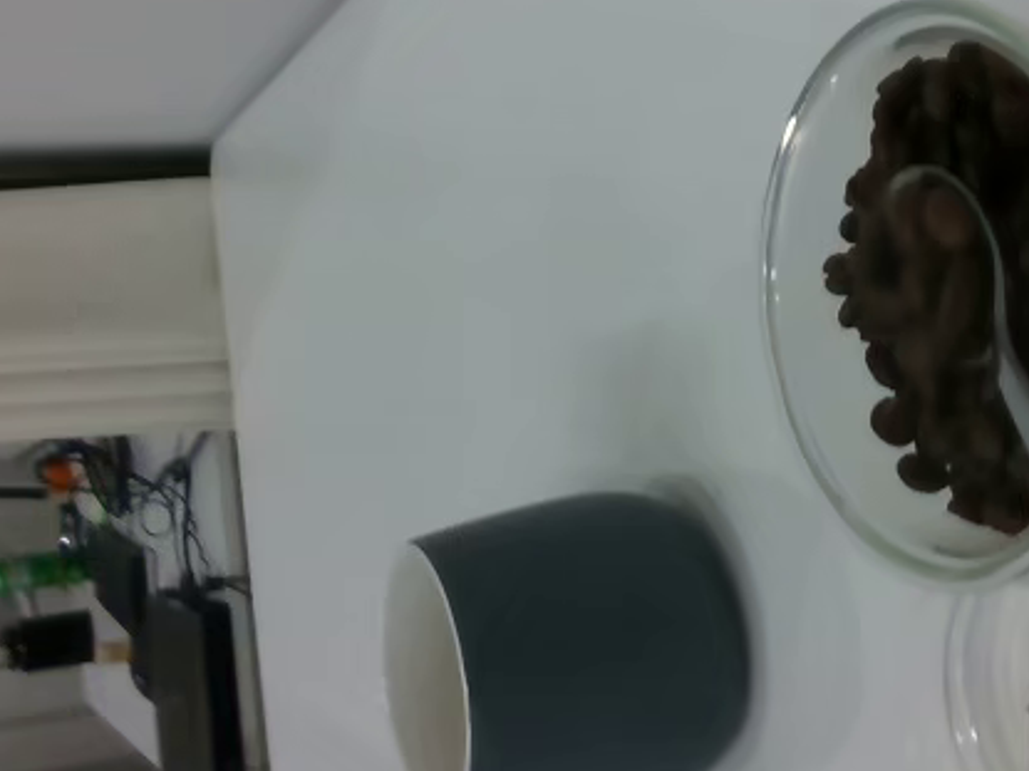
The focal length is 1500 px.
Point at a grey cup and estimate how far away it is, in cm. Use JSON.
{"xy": [574, 658], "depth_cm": 39.8}
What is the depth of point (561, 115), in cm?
51.1
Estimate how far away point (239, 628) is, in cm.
143.1
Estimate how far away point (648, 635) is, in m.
0.408
